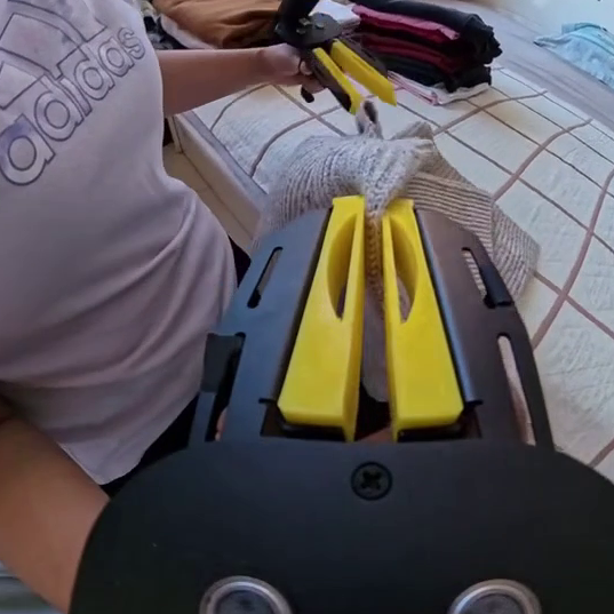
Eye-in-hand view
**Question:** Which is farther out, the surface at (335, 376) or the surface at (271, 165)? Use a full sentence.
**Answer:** Given the surface at (335, 376) and the surface at (271, 165), the farther one from the lens is the surface at (271, 165).

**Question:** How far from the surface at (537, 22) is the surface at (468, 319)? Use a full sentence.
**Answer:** The segment joining the surface at (468, 319) and the surface at (537, 22) has a length of 262.5 centimetres.

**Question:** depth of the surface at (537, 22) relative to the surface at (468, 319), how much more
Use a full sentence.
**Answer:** Along the depth axis, the surface at (537, 22) lies beyond the surface at (468, 319) by 109.7 centimetres.

